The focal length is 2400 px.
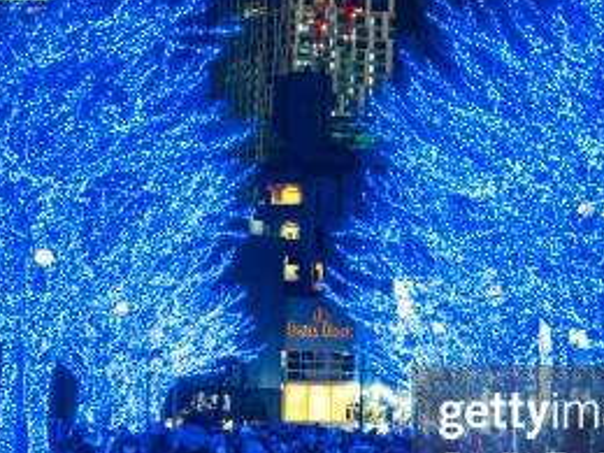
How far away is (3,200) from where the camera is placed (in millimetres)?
42104

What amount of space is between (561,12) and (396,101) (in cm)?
2565

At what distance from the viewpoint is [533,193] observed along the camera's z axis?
48.9 meters

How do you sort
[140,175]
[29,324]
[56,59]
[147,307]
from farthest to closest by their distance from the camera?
[147,307], [140,175], [29,324], [56,59]

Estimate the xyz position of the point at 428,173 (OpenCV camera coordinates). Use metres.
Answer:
(3.13, -1.32, 59.57)

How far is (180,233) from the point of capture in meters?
66.1

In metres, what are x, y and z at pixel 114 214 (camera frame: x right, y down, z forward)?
(-4.55, -0.28, 58.52)

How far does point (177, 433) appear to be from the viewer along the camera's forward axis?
54.7ft

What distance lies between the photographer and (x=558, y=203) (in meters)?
47.0

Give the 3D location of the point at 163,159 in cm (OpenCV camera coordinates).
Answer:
(-315, -154, 5483)

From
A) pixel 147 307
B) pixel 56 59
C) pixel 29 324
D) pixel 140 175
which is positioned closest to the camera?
pixel 56 59

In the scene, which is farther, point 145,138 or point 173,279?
point 173,279

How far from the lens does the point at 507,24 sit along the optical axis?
52326 mm

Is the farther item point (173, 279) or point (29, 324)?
point (173, 279)

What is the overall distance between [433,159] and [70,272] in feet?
35.5

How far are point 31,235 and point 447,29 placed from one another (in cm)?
1204

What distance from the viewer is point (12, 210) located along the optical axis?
140ft

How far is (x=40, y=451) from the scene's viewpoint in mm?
59006

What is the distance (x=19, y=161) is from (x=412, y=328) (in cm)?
3505

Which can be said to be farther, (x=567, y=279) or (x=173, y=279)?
(x=173, y=279)

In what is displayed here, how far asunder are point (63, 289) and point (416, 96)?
1516 centimetres

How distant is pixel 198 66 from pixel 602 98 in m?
15.5

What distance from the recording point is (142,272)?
64.9 m
